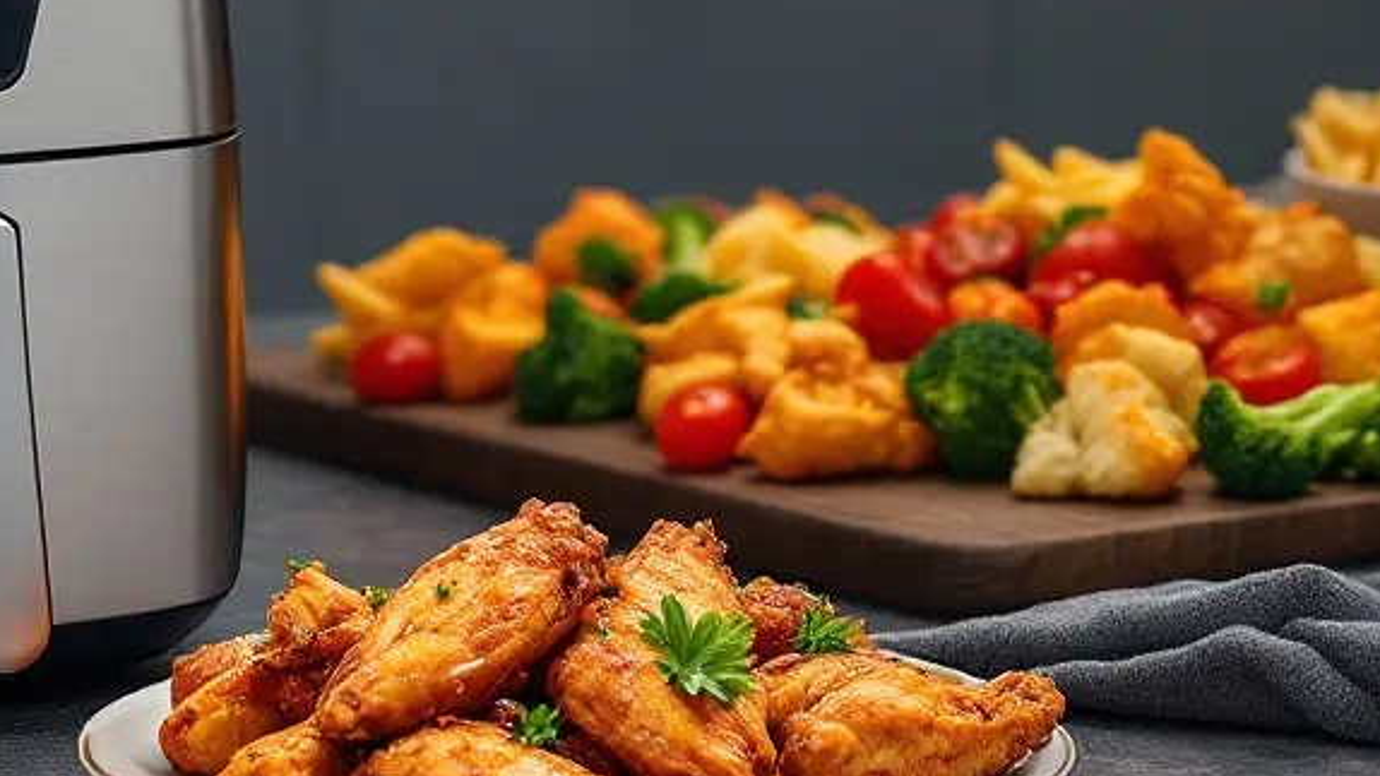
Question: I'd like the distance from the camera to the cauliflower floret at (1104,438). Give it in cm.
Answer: 189.7cm

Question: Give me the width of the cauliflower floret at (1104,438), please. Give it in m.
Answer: 0.055m

